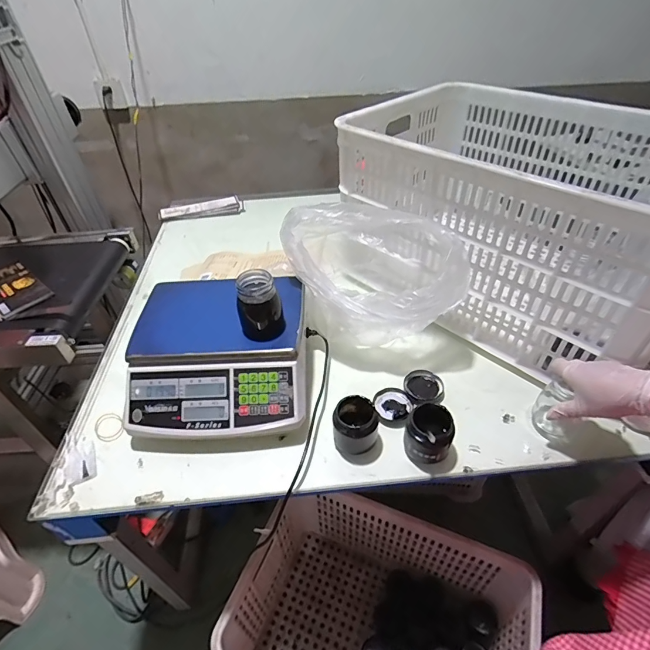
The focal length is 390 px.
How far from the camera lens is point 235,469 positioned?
0.586 meters

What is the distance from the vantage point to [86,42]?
4.637 ft

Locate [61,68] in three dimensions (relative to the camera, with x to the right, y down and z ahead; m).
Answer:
(-0.971, -0.943, 1.451)

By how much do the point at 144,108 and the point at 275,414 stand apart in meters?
1.546

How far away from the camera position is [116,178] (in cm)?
176.3

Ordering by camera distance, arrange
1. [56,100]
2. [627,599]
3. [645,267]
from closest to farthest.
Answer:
[645,267]
[627,599]
[56,100]

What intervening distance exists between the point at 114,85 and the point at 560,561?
215.9 centimetres

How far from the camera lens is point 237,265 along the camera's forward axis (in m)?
0.957

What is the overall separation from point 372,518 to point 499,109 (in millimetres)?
969

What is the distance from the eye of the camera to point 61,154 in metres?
1.098

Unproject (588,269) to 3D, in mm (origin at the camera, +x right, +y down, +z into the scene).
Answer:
(353, -74, 529)

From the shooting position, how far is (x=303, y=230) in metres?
0.739

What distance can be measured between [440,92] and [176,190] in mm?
1277

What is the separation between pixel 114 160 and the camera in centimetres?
171.5

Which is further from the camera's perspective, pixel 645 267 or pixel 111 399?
pixel 111 399

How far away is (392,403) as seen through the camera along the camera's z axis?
65.8cm

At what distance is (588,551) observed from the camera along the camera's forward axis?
944 millimetres

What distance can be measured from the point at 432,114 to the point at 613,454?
2.668ft

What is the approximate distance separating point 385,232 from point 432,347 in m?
0.238

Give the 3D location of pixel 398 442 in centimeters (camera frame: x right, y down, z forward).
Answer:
(11.3, 18.1, 61.0)

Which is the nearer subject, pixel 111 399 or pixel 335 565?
pixel 111 399

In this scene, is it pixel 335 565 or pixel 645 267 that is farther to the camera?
pixel 335 565

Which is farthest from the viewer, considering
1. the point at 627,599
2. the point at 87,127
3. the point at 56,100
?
the point at 87,127
